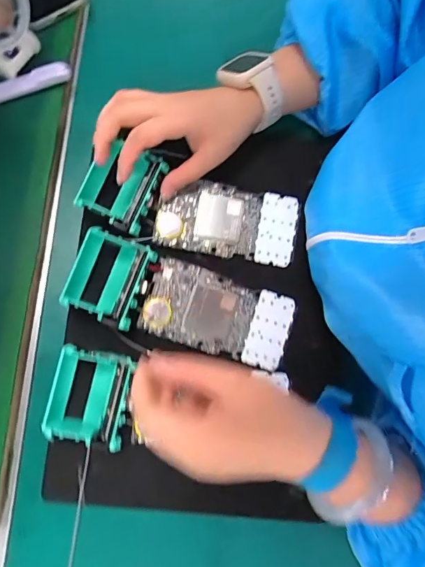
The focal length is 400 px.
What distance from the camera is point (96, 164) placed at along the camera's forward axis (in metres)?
0.35

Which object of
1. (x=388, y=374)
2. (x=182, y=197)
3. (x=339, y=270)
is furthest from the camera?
(x=182, y=197)

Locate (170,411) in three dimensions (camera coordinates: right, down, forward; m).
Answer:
(-0.025, 0.077, 0.241)

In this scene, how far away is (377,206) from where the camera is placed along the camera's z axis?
1.007 ft

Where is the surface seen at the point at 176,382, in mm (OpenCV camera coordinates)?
(-23, 63, 254)

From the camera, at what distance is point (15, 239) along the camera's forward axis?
38.0 centimetres

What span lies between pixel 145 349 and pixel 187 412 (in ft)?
0.41

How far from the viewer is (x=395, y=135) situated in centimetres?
31.0

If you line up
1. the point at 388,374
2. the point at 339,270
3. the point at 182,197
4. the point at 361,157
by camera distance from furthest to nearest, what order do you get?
the point at 182,197 → the point at 361,157 → the point at 339,270 → the point at 388,374

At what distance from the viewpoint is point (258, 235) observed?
37.6 cm

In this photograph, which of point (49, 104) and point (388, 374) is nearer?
point (388, 374)

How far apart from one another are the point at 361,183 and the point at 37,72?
0.32 metres

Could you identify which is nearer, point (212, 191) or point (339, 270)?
point (339, 270)

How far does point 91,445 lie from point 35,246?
0.634 feet

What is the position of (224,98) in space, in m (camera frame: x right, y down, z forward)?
(0.010, -0.156, 0.338)

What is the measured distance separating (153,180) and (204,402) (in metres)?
0.20

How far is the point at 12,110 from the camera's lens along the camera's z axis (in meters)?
0.39

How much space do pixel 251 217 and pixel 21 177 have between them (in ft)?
0.74

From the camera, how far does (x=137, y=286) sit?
33.3 cm

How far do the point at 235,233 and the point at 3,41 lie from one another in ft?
0.86

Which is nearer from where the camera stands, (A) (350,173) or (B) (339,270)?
(B) (339,270)

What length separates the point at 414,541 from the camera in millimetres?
264

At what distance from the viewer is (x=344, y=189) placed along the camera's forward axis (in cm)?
33.2
